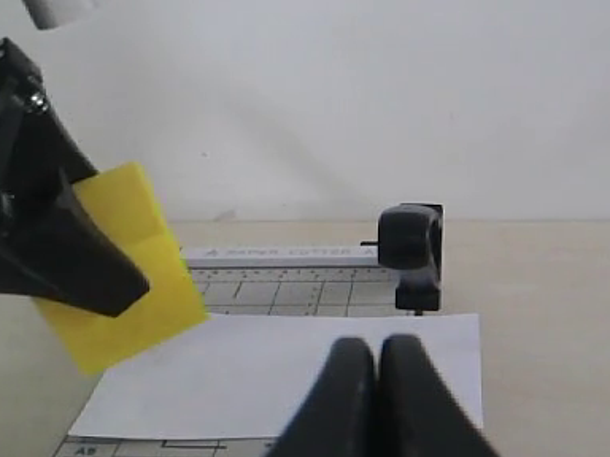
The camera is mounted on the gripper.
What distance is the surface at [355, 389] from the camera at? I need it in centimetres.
9.9
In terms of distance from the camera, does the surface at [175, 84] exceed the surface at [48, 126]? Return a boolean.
true
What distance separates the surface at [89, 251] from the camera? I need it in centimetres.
33.8
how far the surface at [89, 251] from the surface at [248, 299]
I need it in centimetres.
20.2
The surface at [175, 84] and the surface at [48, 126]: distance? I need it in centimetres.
34.3
